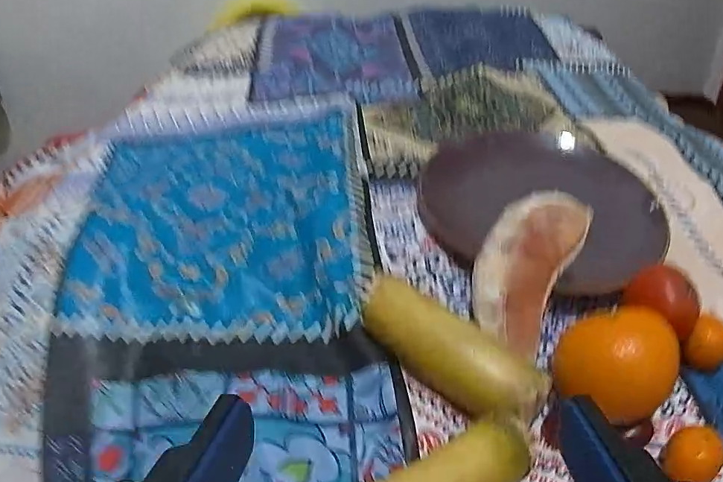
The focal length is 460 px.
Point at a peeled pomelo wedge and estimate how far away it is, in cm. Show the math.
Position in the image: (540, 233)
Edges: (481, 248), (556, 281)
Apparent span = √((556 − 481)² + (281 − 248)²) = 82 px
Real span ≈ 4.7 cm
Distance from the camera = focal length × real span / apparent span = 460 × 4.7 / 82 = 26.4 cm
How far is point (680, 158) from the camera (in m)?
0.412
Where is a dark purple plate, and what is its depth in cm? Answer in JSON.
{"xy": [470, 179], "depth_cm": 35.5}
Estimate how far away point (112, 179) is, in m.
0.361
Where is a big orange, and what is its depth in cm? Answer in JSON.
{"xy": [619, 357], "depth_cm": 19.4}
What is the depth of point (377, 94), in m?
0.499
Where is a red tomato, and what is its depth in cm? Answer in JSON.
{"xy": [664, 290], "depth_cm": 23.1}
